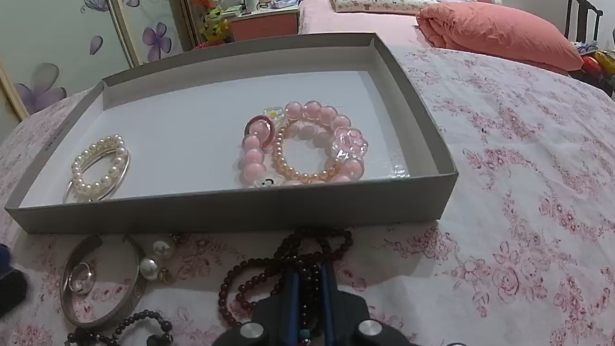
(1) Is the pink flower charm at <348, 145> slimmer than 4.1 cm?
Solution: yes
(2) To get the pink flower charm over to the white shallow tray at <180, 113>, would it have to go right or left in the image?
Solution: left
